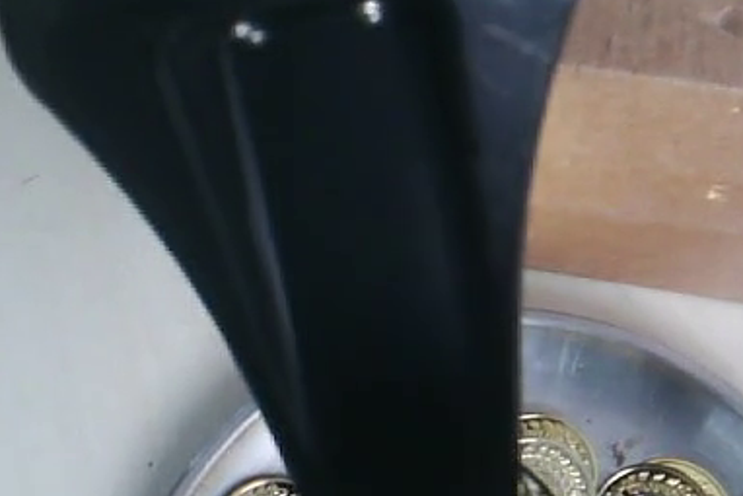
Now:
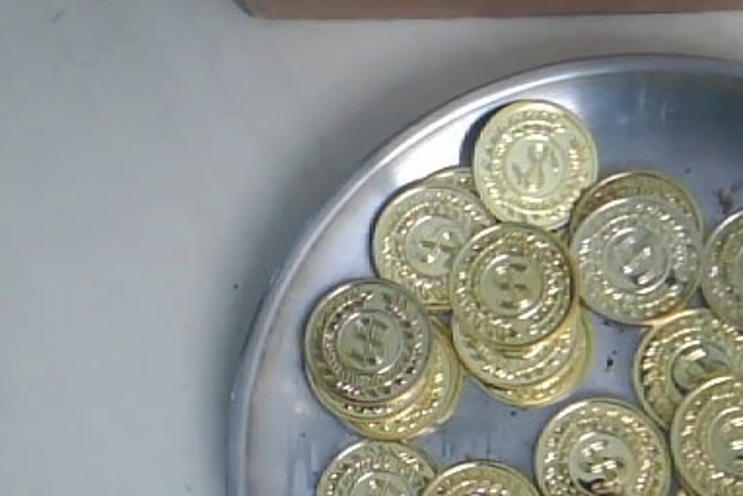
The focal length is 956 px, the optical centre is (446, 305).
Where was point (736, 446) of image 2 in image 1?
out of view
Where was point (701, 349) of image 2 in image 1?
out of view
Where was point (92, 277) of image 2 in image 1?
[12, 434]
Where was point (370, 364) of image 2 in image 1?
out of view
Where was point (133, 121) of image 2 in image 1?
[85, 291]
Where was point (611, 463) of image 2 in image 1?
out of view
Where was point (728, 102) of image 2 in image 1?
[631, 367]
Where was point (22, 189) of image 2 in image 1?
out of view
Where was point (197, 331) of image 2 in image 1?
out of view
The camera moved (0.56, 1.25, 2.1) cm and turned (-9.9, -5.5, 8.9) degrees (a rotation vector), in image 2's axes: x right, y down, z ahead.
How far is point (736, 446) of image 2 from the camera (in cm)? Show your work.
Match in image 1: out of view, so can't triangulate
Depth by eye ~ 23.6 cm
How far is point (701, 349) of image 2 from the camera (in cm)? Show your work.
Match in image 1: out of view, so can't triangulate
Depth by eye ~ 24.4 cm
